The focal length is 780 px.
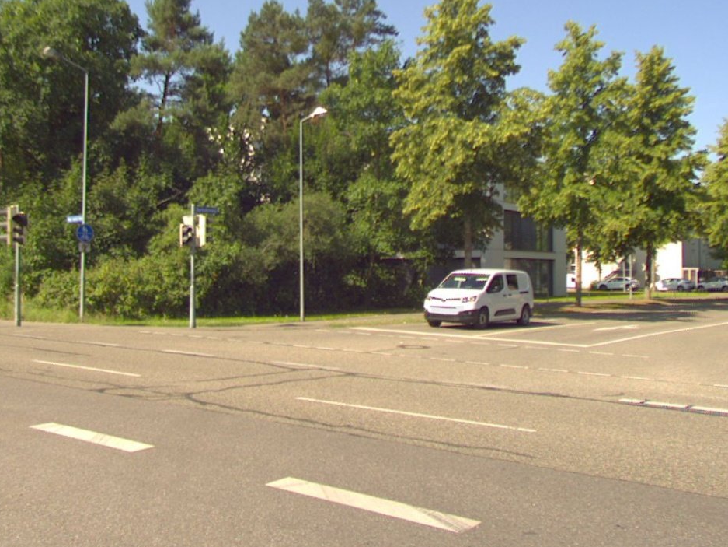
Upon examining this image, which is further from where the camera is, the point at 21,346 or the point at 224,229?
the point at 224,229

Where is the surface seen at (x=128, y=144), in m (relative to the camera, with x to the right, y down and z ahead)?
(-12.67, -6.73, 40.37)

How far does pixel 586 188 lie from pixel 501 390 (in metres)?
28.4

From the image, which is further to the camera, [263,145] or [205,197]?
[263,145]

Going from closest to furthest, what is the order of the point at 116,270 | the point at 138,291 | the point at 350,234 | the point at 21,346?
1. the point at 21,346
2. the point at 138,291
3. the point at 116,270
4. the point at 350,234

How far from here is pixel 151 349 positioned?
15.9 m

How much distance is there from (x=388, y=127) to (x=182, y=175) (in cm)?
933

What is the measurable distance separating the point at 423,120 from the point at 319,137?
7713 millimetres

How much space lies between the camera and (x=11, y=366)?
12029mm

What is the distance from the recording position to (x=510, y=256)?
53409 millimetres

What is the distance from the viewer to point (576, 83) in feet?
131

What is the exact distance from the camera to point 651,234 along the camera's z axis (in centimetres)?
4673

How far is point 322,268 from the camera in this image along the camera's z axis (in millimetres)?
34050

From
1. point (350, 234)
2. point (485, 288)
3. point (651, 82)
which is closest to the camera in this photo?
point (485, 288)

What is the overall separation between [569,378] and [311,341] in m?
8.13

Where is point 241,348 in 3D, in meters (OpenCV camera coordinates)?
(-2.73, 1.60, 16.98)

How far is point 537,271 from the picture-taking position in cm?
5777

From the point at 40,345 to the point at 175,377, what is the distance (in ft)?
21.4

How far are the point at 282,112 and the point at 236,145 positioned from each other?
5.78m

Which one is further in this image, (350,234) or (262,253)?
(350,234)

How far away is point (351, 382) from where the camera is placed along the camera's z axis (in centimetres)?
1128

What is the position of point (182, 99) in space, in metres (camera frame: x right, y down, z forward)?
(-8.48, -7.88, 35.30)

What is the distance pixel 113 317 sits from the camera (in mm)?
25824
